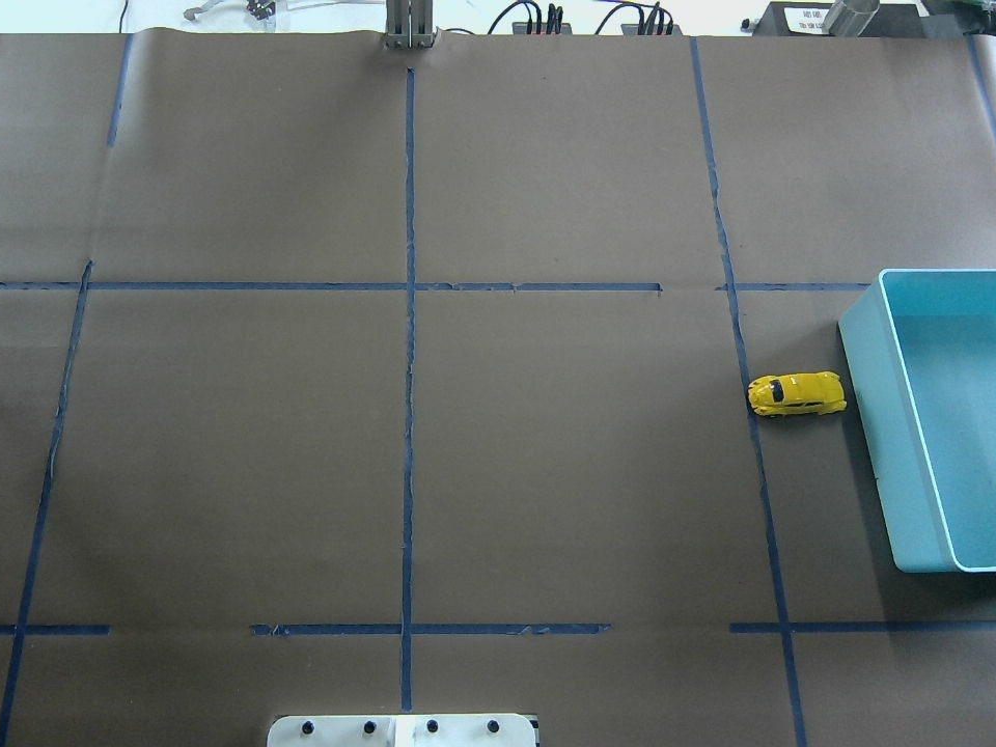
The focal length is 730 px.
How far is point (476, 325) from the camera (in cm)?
88.4
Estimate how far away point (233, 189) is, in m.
0.943
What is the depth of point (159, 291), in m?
0.893
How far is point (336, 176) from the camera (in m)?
0.950
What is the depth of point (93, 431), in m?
0.828
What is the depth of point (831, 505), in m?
0.805
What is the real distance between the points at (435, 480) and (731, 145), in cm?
60.9
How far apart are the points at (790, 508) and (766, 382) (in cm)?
14.3
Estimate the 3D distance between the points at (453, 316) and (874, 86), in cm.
69.7
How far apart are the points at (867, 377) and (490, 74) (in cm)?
62.2
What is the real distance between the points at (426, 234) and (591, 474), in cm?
36.1
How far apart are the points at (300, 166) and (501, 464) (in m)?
0.474
